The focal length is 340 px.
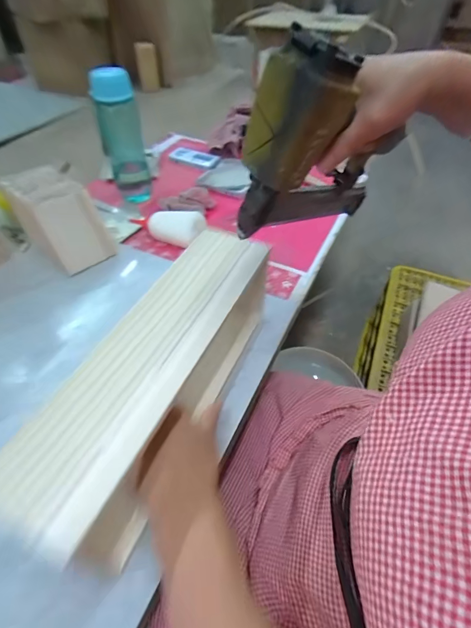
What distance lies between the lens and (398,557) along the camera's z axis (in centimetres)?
15.0

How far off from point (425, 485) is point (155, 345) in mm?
225

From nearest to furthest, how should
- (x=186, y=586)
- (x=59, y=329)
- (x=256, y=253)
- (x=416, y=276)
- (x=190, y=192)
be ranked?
(x=186, y=586)
(x=256, y=253)
(x=59, y=329)
(x=190, y=192)
(x=416, y=276)

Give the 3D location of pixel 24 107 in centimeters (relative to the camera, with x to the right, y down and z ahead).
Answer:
(-72.5, -70.8, 118.2)

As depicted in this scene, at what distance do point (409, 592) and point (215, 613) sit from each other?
0.136 metres

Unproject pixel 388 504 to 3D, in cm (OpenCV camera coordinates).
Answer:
(7.5, 9.3, 16.8)

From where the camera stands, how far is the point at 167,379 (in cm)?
28.7

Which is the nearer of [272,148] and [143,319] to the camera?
[272,148]

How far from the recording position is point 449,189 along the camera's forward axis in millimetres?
1586

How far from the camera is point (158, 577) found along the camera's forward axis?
294mm

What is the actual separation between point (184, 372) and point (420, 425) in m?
0.179

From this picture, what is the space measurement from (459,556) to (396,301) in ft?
3.427

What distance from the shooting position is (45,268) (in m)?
0.553

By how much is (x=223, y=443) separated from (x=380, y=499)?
22.3 cm

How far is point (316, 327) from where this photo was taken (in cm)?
138.8

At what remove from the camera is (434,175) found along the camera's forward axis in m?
1.537

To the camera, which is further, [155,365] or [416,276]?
[416,276]

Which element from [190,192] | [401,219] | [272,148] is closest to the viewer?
[272,148]

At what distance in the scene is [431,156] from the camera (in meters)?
1.479

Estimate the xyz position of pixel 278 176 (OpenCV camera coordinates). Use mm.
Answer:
(36, -114, 287)

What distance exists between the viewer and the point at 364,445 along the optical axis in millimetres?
209

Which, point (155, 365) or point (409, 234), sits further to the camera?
point (409, 234)

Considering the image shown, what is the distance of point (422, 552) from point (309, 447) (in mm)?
276
